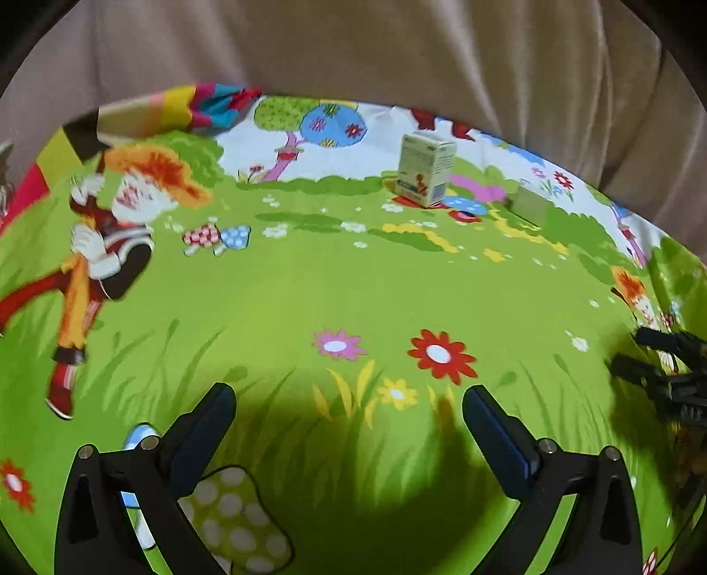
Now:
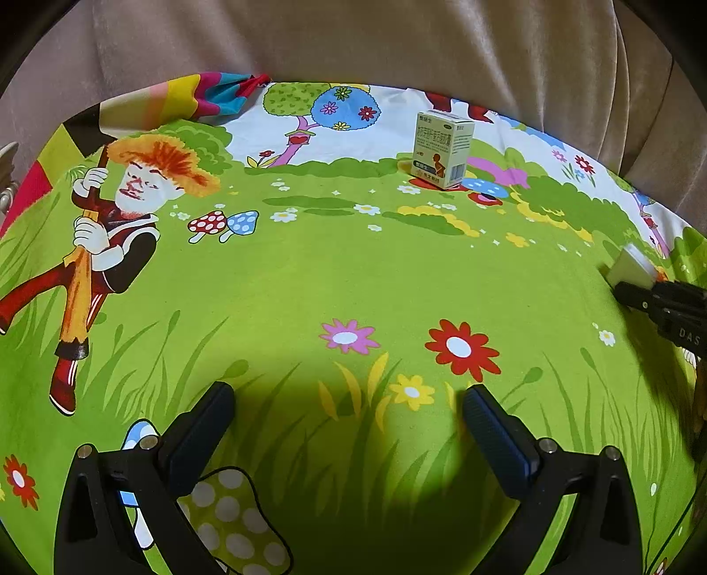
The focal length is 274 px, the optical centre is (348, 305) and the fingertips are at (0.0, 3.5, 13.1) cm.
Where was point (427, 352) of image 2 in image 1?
[410, 358]
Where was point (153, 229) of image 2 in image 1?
[149, 239]
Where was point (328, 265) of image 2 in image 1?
[318, 279]
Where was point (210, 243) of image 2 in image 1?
[204, 256]
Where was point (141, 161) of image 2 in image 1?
[137, 170]
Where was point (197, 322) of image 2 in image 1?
[195, 330]
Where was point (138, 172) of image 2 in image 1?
[133, 182]
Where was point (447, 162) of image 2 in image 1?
[430, 181]
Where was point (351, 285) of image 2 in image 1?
[340, 297]
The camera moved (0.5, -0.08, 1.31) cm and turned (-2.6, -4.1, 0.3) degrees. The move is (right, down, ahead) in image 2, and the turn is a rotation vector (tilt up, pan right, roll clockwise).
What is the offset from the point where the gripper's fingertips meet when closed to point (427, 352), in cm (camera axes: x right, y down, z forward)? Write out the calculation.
In image 1: (410, 358)
Lens distortion: small
Corrected for the turn = (410, 358) rotated by (2.6, 4.1, -0.3) degrees = (431, 346)
Parallax in y = 346 - 352 = -6 px, too small to triangulate
Depth by eye ≈ 12.8 cm
Right of the camera ≈ 3.8 cm
Down from the camera ≈ 2.3 cm
Offset = (right, down, depth) - fingertips = (3.8, 2.3, 12.8) - (0.0, 3.5, 13.1) = (3.8, -1.2, -0.3) cm
Is that point where the fingertips would close? maybe
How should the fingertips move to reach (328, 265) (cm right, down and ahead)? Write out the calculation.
In image 1: (318, 279)
Lens distortion: small
Corrected for the turn = (318, 279) rotated by (2.6, 4.1, -0.3) degrees = (337, 267)
Parallax in x = 337 - 328 = 9 px, too small to triangulate
Depth by eye ≈ 16.4 cm
Right of the camera = (x - centre x) · depth / focal length = (328 - 348) · 16.4 / 274 = -1.2 cm
Down from the camera = (y - centre y) · depth / focal length = (265 - 305) · 16.4 / 274 = -2.4 cm
Offset = (right, down, depth) - fingertips = (-1.2, -2.4, 16.4) - (0.0, 3.5, 13.1) = (-1.2, -5.9, 3.3) cm
Is that point where the fingertips would close? no
